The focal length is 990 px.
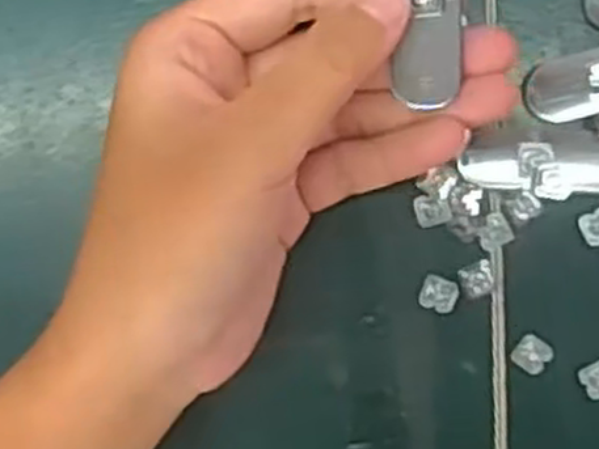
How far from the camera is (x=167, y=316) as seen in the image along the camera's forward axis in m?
0.239

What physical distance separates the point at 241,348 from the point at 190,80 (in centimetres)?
7.6

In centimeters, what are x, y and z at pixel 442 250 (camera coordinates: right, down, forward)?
(4.3, 0.8, 30.7)

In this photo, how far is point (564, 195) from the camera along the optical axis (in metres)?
0.303

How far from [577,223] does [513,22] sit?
6.3 centimetres

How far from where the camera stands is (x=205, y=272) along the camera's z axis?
24.0 centimetres

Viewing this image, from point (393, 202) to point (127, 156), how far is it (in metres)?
0.094

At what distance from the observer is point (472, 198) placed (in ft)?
0.998

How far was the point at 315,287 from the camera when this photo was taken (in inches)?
12.27

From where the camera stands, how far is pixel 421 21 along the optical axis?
25.5cm

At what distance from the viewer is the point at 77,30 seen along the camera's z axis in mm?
307

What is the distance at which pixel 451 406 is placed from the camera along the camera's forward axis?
31.2 cm

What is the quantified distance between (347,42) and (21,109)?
0.396 ft

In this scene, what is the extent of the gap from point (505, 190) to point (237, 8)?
10.2 centimetres

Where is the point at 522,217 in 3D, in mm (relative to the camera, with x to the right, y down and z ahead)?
(66, -2, 305)

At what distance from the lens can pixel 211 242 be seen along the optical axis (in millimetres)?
238

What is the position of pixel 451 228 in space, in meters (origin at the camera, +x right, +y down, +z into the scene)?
(0.045, 0.001, 0.305)
